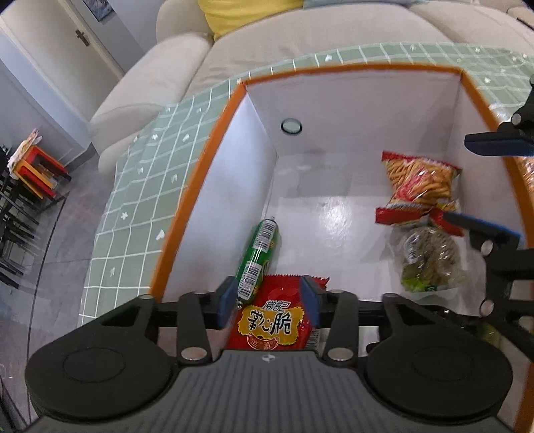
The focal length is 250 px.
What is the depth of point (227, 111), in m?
0.198
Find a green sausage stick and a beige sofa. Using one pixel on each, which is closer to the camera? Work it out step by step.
Green sausage stick: at (259, 256), depth ≈ 21.7 cm
Beige sofa: at (334, 37), depth ≈ 43.9 cm
Comparison: 21.7 < 43.9
Closer to the camera: green sausage stick
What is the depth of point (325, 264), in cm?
22.2
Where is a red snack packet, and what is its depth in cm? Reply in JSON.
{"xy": [274, 320], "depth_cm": 17.6}
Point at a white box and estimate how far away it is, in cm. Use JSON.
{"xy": [200, 187], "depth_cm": 17.0}
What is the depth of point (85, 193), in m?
1.424
